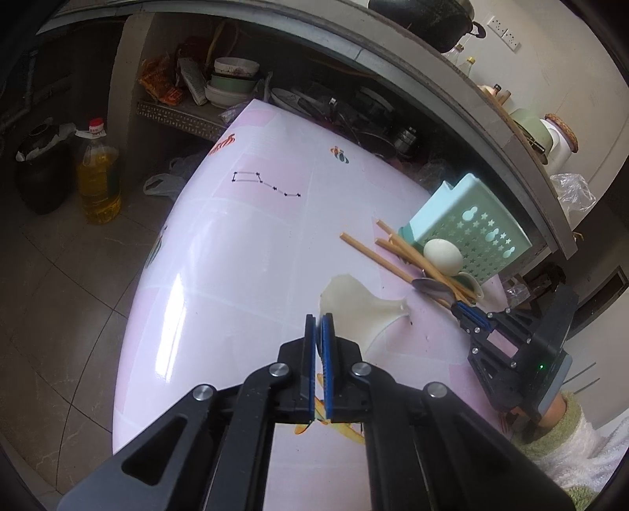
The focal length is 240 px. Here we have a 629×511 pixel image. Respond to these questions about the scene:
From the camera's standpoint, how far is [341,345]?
0.317 feet

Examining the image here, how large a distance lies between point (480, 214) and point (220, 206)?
30.3 cm

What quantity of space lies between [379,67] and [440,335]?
19.87 inches

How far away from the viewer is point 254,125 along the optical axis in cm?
33.7

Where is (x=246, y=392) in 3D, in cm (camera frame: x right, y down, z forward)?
(-2.1, 4.0, 6.6)

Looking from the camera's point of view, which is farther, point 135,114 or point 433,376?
point 135,114

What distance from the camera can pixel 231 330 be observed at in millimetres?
150

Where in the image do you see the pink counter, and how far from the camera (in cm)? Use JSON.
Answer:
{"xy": [236, 244], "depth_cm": 19.1}

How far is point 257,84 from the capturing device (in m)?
0.56

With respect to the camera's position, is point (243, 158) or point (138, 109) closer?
point (243, 158)

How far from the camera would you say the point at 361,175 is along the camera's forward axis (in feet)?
1.31

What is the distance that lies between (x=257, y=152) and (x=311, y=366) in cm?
28.2

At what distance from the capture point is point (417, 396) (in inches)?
2.63

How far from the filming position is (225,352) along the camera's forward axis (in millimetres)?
139

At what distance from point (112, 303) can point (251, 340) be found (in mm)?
601

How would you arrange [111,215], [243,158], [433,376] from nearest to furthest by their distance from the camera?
[433,376]
[243,158]
[111,215]

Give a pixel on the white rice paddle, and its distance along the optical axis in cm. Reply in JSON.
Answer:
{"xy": [354, 311], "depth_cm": 15.9}

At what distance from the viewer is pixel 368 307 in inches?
6.68

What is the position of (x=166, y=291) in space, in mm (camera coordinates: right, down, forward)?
(-105, 19, 147)
